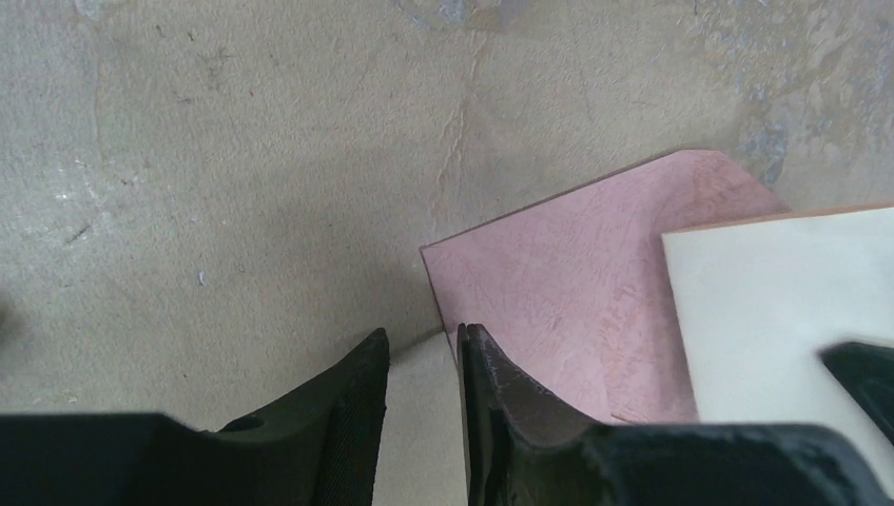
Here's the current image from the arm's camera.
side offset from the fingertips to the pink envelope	44 millimetres right
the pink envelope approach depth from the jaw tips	28 millimetres
